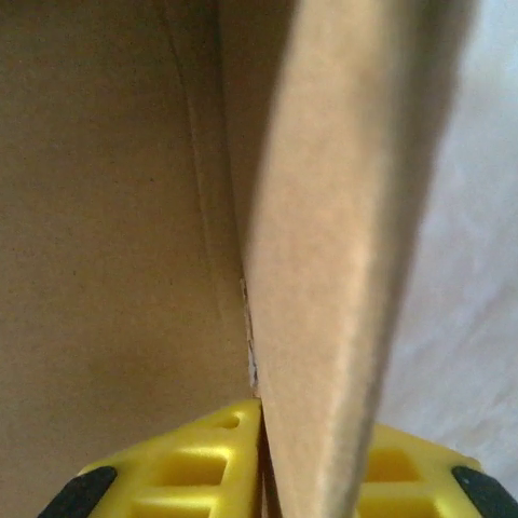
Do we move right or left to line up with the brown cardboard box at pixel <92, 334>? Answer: Should be left.
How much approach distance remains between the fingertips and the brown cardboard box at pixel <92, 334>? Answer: 17mm or so.
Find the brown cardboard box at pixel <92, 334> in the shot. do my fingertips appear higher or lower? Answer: The fingertips are lower in the shot.
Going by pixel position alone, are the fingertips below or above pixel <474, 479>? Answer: The fingertips appear above pixel <474, 479> in the camera image.
